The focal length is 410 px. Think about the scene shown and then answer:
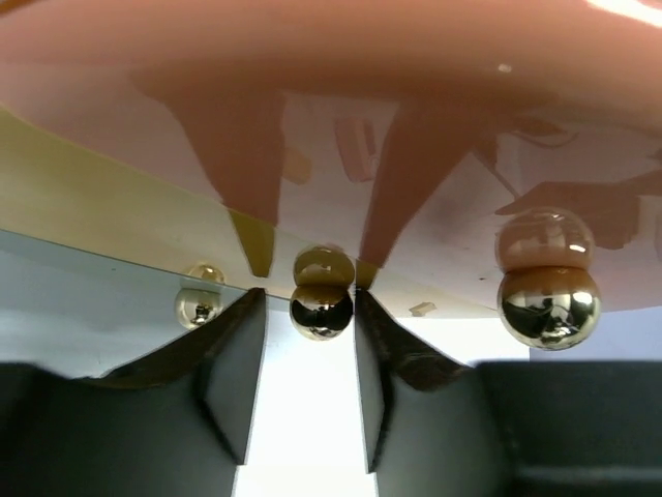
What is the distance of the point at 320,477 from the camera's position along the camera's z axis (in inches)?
13.08

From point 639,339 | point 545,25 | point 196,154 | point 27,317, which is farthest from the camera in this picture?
point 639,339

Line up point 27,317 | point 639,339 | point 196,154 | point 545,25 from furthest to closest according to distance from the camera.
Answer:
point 639,339
point 27,317
point 196,154
point 545,25

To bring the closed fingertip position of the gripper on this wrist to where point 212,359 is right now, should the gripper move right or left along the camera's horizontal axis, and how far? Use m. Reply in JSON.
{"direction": "left", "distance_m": 0.017}

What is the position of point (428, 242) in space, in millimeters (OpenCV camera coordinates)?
(25, -2, 96)

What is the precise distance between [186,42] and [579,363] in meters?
0.05

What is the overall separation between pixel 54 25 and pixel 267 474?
1.007ft

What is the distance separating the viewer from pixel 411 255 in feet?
0.34

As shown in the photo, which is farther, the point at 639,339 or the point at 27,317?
the point at 639,339

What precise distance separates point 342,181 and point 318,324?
0.08 meters

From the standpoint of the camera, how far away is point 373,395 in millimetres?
93

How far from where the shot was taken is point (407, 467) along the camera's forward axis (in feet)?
0.22

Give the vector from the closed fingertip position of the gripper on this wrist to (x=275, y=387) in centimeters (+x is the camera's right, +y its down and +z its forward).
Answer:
(-3.1, 8.5, 15.6)

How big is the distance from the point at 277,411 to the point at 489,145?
286mm

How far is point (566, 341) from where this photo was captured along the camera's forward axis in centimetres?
10.0

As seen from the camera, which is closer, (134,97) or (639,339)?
(134,97)

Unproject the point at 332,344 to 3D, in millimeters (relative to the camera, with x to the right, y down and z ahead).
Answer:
(8, 81, 358)

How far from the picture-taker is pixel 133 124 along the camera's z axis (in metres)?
0.06

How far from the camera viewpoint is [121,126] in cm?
6.4

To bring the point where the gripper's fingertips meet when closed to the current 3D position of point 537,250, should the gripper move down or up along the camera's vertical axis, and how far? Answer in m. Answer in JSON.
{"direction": "up", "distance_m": 0.017}

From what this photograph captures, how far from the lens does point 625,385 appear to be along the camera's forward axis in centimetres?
3.2

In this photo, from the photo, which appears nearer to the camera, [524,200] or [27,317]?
[524,200]

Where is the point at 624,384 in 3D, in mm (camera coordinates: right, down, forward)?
(24, 11, 33)

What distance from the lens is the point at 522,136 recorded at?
0.184 feet

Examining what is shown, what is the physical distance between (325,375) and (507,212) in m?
0.29

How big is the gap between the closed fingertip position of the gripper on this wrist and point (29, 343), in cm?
14.4

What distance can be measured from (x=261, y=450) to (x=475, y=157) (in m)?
0.28
